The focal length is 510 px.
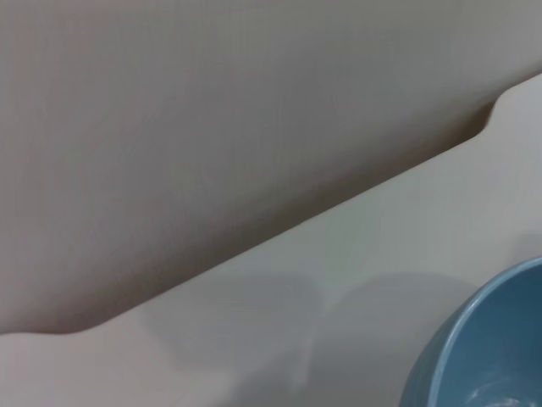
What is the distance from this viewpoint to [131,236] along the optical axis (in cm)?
30.7

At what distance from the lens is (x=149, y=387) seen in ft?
0.946

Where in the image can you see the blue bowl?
(483, 348)

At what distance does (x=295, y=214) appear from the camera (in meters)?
0.395

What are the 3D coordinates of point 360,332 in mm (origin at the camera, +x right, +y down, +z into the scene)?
(56, 75, 307)

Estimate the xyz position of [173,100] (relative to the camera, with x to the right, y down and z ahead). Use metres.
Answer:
(-0.044, -0.050, 0.245)

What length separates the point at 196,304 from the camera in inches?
12.43

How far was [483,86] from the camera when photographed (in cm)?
40.6

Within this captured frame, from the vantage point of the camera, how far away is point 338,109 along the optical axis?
325mm

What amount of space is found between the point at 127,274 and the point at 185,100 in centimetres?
13.7

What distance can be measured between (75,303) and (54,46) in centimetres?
18.4

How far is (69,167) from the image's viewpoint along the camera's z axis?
24.3 centimetres

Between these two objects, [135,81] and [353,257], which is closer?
[135,81]

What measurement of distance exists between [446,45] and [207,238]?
0.203 m

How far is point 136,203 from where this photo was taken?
11.31 inches

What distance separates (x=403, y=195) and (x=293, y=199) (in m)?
0.078
